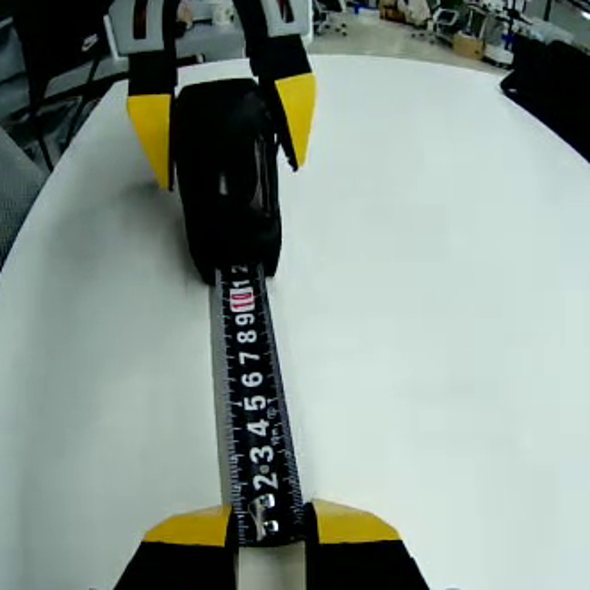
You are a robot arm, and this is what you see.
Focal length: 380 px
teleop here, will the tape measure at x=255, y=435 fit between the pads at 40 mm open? Yep
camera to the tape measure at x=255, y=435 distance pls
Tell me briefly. The z-distance from the camera to the tape measure at x=255, y=435 is 132 mm.
